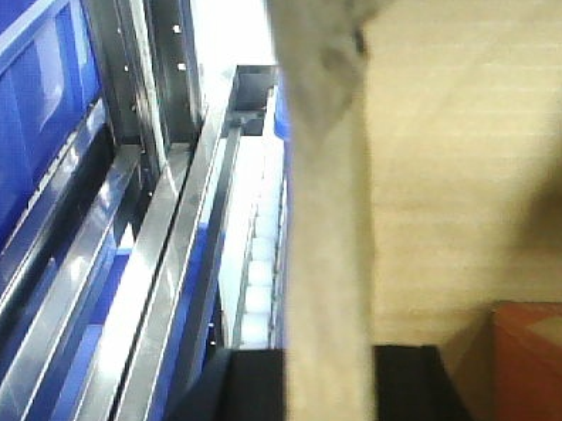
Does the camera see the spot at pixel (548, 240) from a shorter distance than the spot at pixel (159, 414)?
yes

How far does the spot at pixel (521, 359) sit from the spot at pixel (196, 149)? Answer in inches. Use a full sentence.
The Euclidean distance from the spot at pixel (196, 149) to the spot at pixel (521, 359) measures 24.0 in.

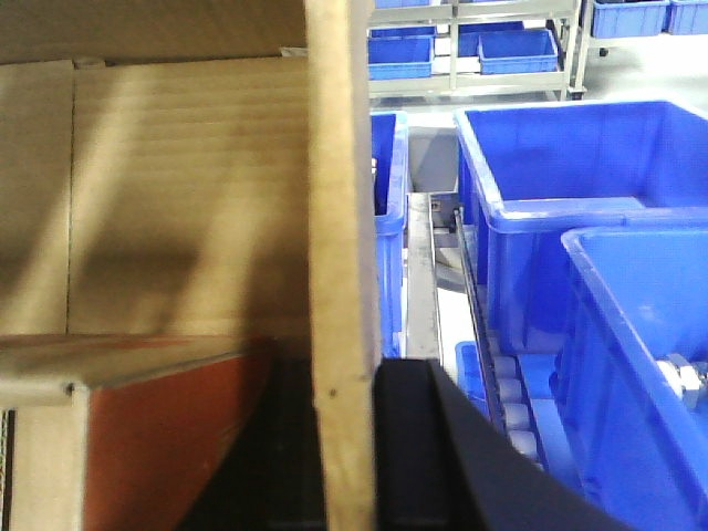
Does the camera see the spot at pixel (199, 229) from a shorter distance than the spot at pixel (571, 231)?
yes

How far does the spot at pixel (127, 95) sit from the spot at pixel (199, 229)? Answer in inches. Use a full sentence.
The Euclidean distance from the spot at pixel (199, 229) to the spot at pixel (127, 95) measures 3.1 in.

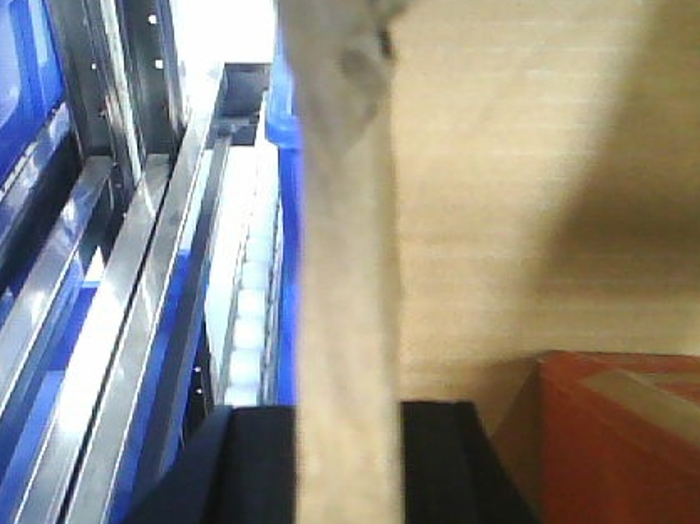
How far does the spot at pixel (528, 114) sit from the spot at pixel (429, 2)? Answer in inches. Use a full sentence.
The Euclidean distance from the spot at pixel (429, 2) to the spot at pixel (528, 114) measures 1.9 in.

